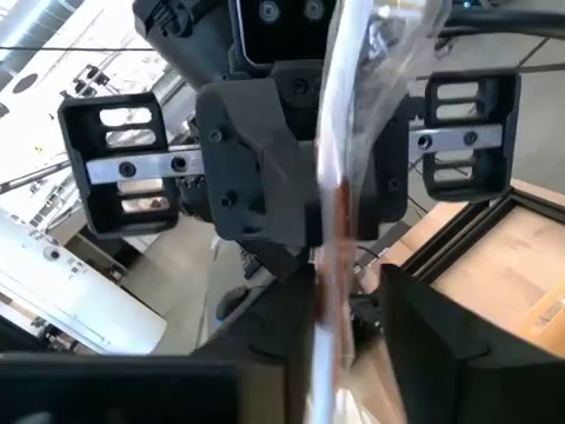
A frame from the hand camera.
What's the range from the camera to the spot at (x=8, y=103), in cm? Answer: 353.8 cm
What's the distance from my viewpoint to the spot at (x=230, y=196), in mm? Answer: 148 mm
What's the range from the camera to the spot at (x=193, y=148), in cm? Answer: 16.0 cm
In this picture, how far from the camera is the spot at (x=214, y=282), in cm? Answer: 133.1 cm
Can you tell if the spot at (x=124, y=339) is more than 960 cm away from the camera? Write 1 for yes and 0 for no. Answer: 0
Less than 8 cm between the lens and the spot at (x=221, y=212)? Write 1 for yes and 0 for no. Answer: 0
